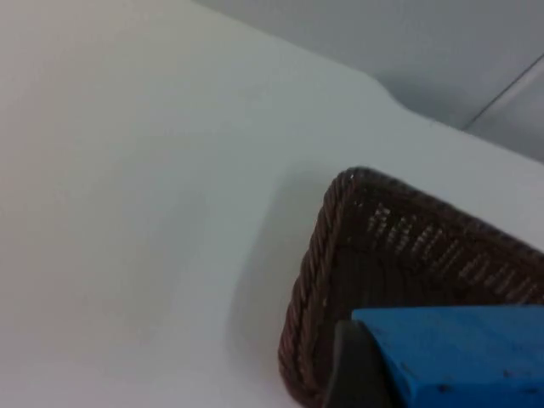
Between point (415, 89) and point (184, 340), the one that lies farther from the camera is point (415, 89).
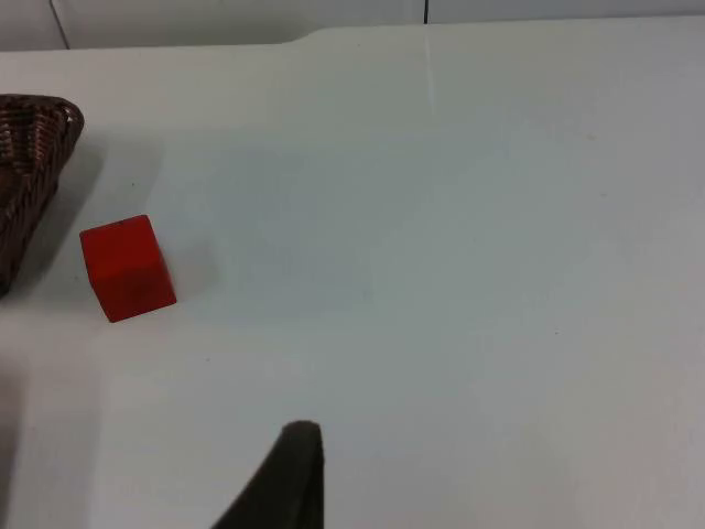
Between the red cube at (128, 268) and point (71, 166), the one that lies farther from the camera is point (71, 166).
